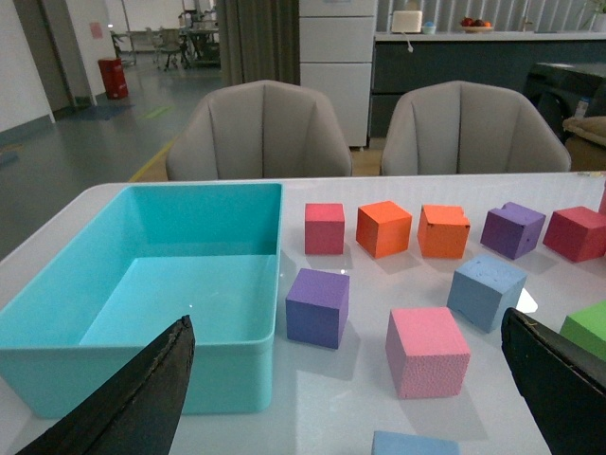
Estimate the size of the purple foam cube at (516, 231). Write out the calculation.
Real size ≈ 7.9 cm
Endpoints: (485, 221), (537, 239)
Size in pixels = √((537 − 485)² + (239 − 221)²) = 55 px
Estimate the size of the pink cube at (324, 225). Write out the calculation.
Real size ≈ 7.6 cm
Endpoints: (324, 204), (324, 254)
Size in pixels = 254 − 204 = 50 px
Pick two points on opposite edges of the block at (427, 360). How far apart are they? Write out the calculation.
Real size ≈ 8.2 cm
Endpoints: (426, 308), (429, 396)
Size in pixels = √((429 − 426)² + (396 − 308)²) = 88 px
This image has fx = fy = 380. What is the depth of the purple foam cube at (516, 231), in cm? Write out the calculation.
Depth = focal length × real size / size in pixels = 380 × 7.9 / 55 = 54.6 cm
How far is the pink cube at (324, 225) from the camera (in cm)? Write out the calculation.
Depth = focal length × real size / size in pixels = 380 × 7.6 / 50 = 57.8 cm
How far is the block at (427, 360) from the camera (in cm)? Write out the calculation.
Depth = focal length × real size / size in pixels = 380 × 8.2 / 88 = 35.4 cm
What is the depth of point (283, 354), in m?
0.41
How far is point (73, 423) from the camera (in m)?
0.07
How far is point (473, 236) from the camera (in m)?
0.62
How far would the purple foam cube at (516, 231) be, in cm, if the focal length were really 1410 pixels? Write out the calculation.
Depth = focal length × real size / size in pixels = 1410 × 7.9 / 55 = 202.5 cm
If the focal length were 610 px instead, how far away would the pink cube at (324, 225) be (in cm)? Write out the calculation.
Depth = focal length × real size / size in pixels = 610 × 7.6 / 50 = 92.7 cm
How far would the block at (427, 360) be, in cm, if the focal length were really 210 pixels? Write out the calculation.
Depth = focal length × real size / size in pixels = 210 × 8.2 / 88 = 19.6 cm
